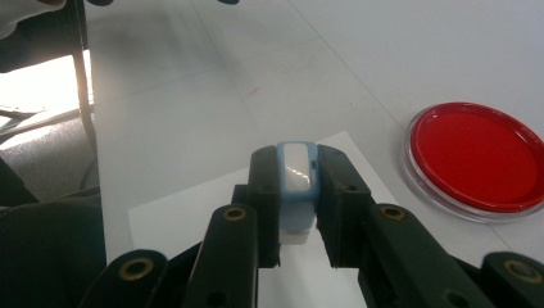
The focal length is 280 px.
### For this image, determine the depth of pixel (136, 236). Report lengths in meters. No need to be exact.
Approx. 0.16 meters

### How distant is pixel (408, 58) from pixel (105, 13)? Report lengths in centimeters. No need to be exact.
Approx. 30 centimeters

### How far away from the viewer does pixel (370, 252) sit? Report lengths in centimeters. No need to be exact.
Approx. 6 centimeters

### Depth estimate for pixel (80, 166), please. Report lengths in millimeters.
Approx. 974 millimeters

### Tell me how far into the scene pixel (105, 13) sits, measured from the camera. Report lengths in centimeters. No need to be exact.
Approx. 29 centimeters

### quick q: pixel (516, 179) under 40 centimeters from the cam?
Yes

